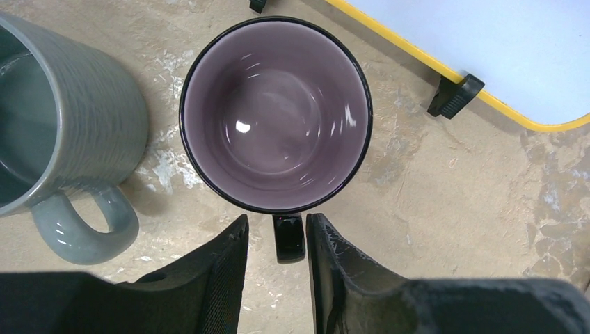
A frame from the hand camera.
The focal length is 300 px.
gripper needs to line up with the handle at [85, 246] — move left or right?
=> left
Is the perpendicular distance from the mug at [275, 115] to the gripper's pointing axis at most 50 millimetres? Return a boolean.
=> true
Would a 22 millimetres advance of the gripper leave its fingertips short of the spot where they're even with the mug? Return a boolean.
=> true
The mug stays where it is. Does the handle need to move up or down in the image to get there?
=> up
